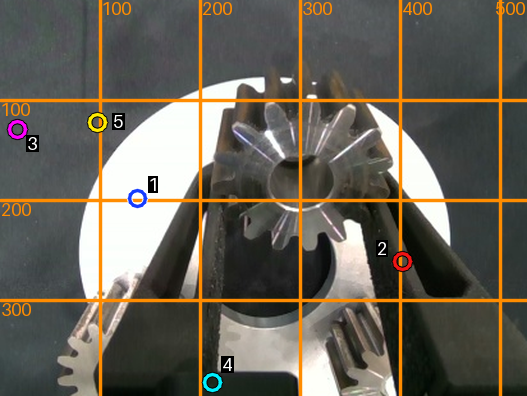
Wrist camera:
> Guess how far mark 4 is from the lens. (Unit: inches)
Approximately 2.4 in.
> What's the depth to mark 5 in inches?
Around 5.6 in.
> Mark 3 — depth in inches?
It's about 5.6 in away.
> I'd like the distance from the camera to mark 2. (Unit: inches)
It's 3.3 in away.
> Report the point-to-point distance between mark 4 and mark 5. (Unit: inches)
roughly 4.3 in
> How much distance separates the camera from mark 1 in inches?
Mark 1 sits about 5.6 in away.
